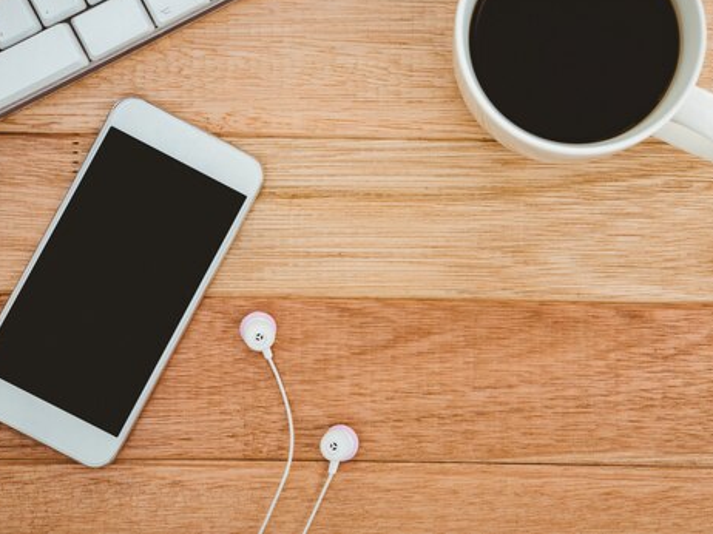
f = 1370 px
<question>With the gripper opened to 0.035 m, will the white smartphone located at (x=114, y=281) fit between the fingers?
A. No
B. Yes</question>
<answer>A. No</answer>
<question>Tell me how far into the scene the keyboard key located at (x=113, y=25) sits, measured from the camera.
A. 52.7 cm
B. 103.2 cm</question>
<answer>A. 52.7 cm</answer>
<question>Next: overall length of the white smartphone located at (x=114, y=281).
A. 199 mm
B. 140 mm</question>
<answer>B. 140 mm</answer>
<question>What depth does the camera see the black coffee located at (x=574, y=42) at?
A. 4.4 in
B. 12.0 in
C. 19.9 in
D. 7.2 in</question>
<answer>C. 19.9 in</answer>
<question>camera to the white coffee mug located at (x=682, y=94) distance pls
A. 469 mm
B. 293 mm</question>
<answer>A. 469 mm</answer>
